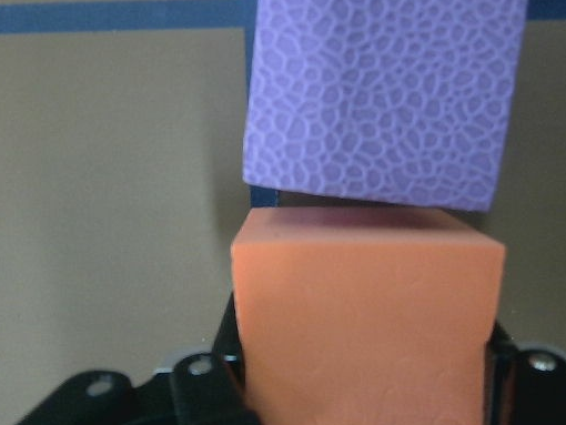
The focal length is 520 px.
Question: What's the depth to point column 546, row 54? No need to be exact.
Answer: 17 cm

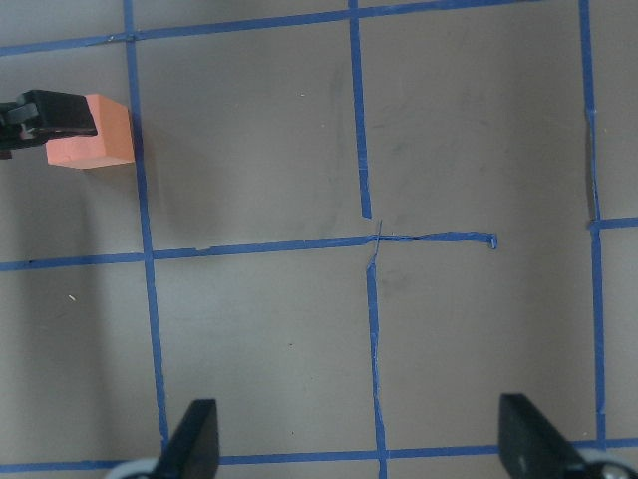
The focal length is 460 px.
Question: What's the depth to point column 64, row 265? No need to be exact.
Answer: 52 cm

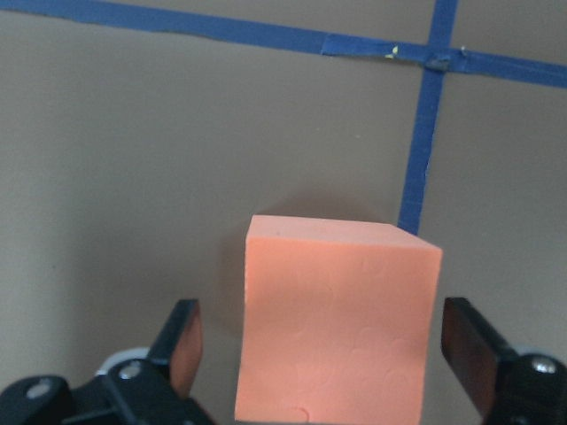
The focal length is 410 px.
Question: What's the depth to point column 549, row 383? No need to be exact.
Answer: 9 cm

